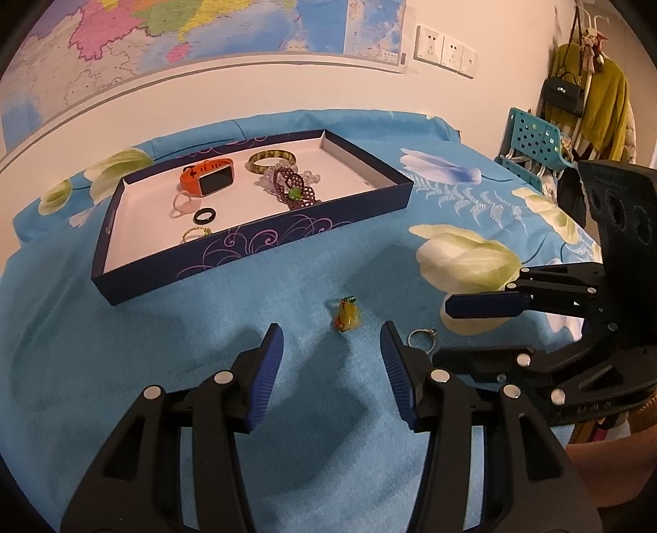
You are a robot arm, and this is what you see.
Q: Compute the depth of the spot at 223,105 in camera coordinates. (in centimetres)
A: Its depth is about 31.3 centimetres.
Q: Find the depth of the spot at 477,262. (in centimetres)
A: Maybe 20.6 centimetres.
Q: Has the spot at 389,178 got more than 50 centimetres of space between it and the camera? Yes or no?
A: no
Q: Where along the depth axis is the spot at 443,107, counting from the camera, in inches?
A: About 20.4 inches.
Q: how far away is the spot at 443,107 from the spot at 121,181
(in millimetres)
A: roughly 697 millimetres
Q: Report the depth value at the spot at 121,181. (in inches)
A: About 8.6 inches.
